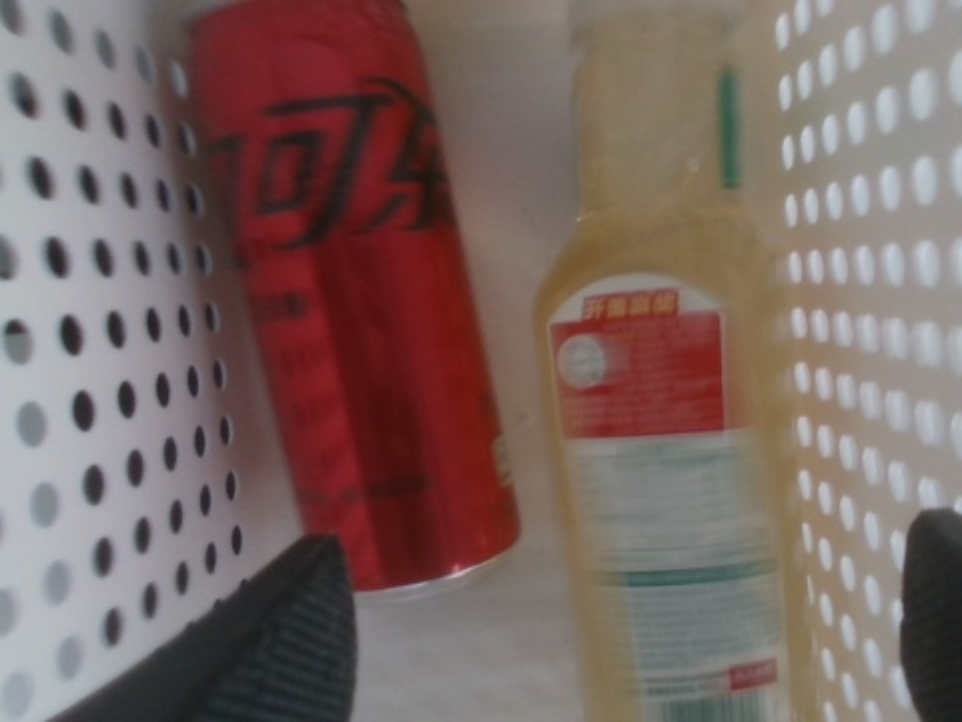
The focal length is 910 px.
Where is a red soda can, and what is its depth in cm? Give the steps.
Pixel: (345, 301)
Endpoints: (253, 311), (463, 258)
Size in pixels = √((463 - 253)² + (311 - 258)²) = 217 px
True size ≈ 5.3 cm
Depth = focal length · true size / size in pixels = 910 · 5.3 / 217 = 22.2 cm
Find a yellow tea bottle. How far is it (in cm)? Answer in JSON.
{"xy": [664, 402], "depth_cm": 20.3}
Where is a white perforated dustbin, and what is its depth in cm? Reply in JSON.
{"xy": [886, 281], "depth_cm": 19.9}
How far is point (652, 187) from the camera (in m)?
0.226
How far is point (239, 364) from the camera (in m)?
0.259
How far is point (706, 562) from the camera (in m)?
0.206
